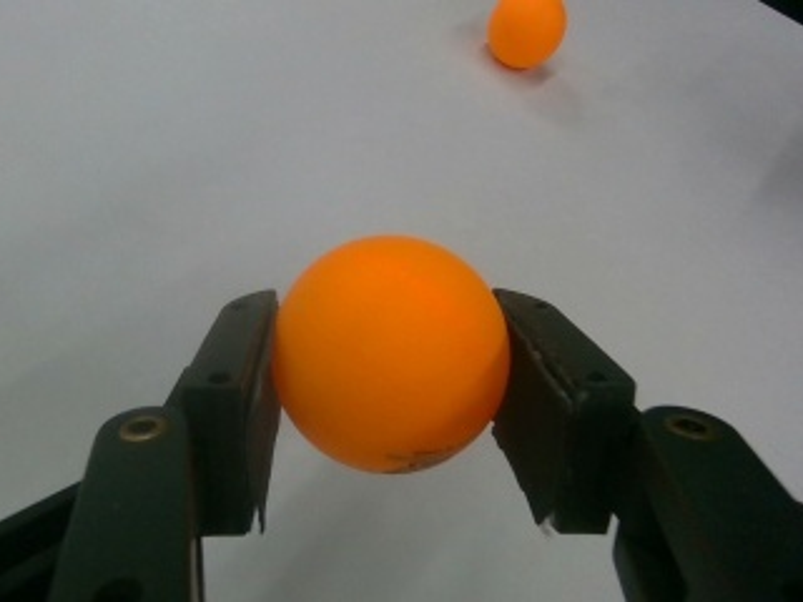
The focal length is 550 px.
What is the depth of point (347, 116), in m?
0.253
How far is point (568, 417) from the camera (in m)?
0.068
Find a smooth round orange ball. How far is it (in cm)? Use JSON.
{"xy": [392, 332], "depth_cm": 6.7}
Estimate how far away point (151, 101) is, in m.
0.234
